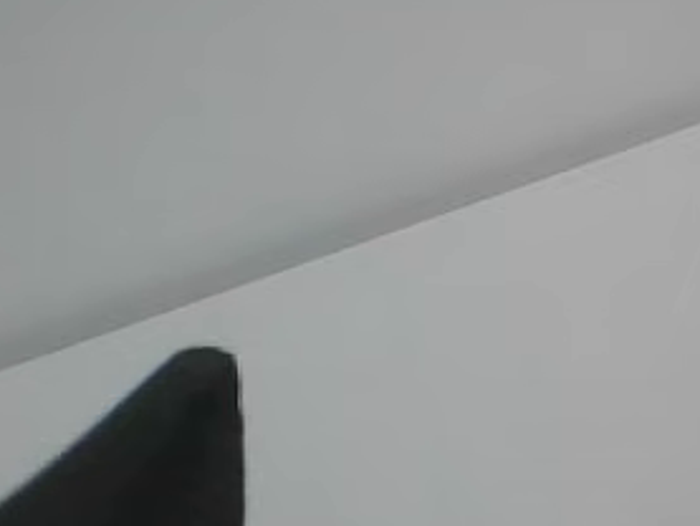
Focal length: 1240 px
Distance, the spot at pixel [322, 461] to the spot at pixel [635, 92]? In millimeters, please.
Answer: 236 mm
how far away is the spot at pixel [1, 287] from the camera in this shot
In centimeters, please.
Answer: 59.1 cm
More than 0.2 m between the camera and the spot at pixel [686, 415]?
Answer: Yep
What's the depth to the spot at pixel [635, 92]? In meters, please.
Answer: 0.585 m
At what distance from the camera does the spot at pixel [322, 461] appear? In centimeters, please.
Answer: 48.5 cm
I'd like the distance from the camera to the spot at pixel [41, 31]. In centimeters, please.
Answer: 50.8 cm
